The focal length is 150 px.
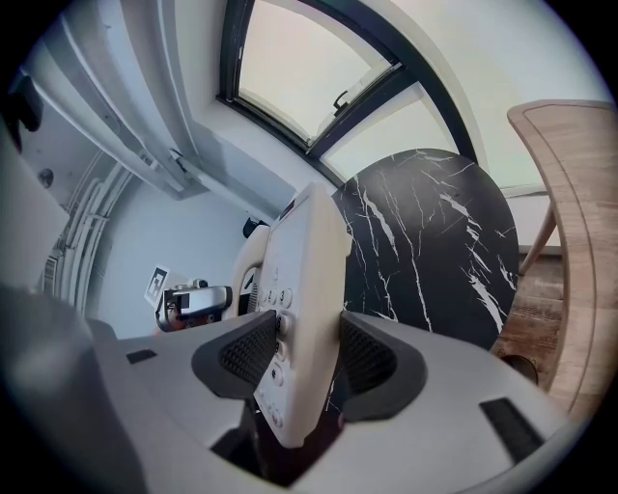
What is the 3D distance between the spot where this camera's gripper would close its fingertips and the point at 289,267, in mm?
37

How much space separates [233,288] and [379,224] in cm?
33.5

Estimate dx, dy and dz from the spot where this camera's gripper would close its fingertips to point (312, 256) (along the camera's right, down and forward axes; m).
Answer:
(0.009, -0.044, 0.002)

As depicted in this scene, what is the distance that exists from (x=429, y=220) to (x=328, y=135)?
859mm

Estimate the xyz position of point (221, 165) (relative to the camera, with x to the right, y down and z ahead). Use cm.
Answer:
(-91.9, -82.3, 128.4)

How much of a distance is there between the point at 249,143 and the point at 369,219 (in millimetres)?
1009

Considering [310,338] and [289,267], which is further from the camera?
[289,267]

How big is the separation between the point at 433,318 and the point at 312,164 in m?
1.18

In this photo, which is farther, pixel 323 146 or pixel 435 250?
pixel 323 146

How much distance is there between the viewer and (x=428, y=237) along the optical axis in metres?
0.22

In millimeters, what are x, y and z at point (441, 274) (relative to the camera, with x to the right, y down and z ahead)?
(195, 45, 171)

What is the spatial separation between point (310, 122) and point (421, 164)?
856 millimetres

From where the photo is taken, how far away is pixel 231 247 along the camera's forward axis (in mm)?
1774

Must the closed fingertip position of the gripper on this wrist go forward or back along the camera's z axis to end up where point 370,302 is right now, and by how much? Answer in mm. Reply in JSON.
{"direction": "forward", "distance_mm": 144}

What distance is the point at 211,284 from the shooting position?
1.65 metres

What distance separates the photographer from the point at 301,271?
107mm

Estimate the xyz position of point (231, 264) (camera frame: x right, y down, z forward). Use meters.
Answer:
(-1.025, 0.270, 1.770)

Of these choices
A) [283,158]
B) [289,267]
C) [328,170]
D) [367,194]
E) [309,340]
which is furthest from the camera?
[328,170]

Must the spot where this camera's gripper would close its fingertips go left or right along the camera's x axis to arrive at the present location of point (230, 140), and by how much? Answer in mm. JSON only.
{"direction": "left", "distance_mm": 545}

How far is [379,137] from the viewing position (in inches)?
26.67

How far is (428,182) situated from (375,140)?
0.65m

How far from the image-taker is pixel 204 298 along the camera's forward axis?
0.462 ft

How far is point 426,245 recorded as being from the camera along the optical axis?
0.703 ft

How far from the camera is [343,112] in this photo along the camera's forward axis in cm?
61.4

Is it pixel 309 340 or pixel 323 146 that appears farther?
pixel 323 146

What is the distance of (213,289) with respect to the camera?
144mm

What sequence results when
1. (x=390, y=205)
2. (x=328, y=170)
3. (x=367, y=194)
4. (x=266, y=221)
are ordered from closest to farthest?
(x=390, y=205), (x=367, y=194), (x=328, y=170), (x=266, y=221)
